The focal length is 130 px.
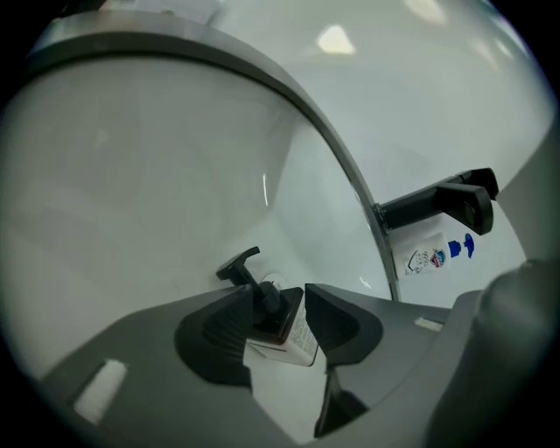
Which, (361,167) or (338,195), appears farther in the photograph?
(361,167)

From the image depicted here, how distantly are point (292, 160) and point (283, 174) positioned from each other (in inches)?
0.96

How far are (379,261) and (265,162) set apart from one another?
0.751ft

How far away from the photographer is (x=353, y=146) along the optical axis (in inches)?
8.76

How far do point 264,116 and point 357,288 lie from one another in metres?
0.291

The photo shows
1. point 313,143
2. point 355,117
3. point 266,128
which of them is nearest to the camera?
point 266,128

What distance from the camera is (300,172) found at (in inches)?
7.10

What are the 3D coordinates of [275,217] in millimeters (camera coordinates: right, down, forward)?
(-7, -7, 172)

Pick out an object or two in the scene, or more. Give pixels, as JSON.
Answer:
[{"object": "small white bottle", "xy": [293, 337]}]

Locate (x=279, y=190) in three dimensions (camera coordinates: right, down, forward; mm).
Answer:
(-2, -44, 176)

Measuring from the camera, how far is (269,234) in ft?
0.545

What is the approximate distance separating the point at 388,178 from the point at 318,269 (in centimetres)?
22.4

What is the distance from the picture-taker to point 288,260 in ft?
0.578

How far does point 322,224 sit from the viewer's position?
0.628 ft

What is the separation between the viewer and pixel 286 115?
141mm

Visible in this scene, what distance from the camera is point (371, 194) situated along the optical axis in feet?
0.790

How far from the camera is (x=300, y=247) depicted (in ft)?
0.620

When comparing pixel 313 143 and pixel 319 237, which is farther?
pixel 319 237
